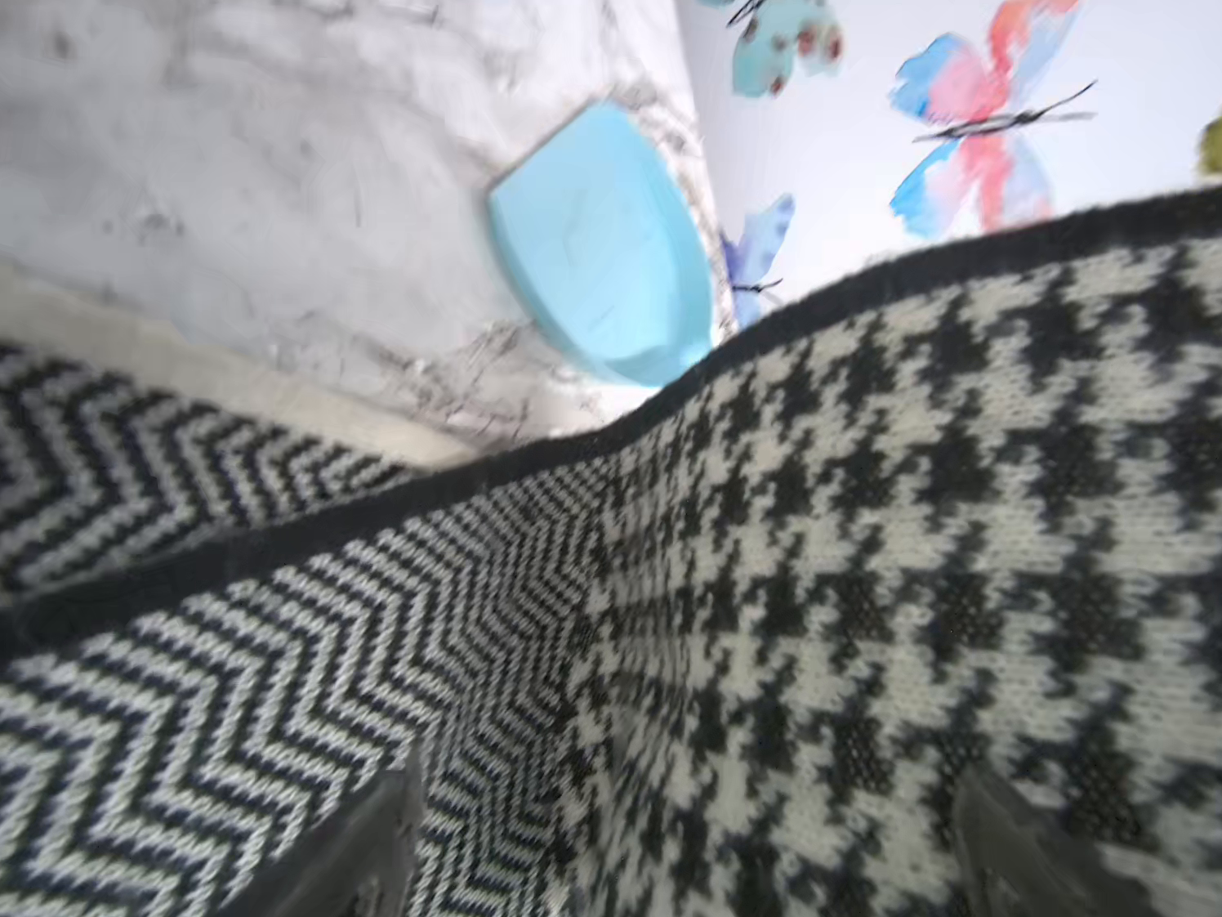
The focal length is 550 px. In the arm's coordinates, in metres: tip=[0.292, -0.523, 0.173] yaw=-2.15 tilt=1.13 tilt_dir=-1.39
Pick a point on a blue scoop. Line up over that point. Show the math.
Blue scoop: pixel (593, 221)
Where the gripper would land: (291, 706)
Gap right in the picture ≈ 0.118 m
Gap up in the picture ≈ 0.224 m
Picture right, in the arm's axes = (cos(yaw), sin(yaw)) = (cos(-2.15), sin(-2.15)) = (-0.547, -0.837)
Picture up, in the arm's axes = (-sin(yaw), cos(yaw)) = (0.837, -0.547)
Move = gap right × picture right + gap up × picture up = 0.118 × (-0.547, -0.837) + 0.224 × (0.837, -0.547) = (0.123, -0.221) m
Goal = tip + move = (0.292, -0.523) + (0.123, -0.221) = (0.415, -0.744) m
Length of the move = √(0.123² + (-0.221)²) = 0.253 m
Lined up already (within 0.02 m)? 0.253 ≥ 0.02, so no
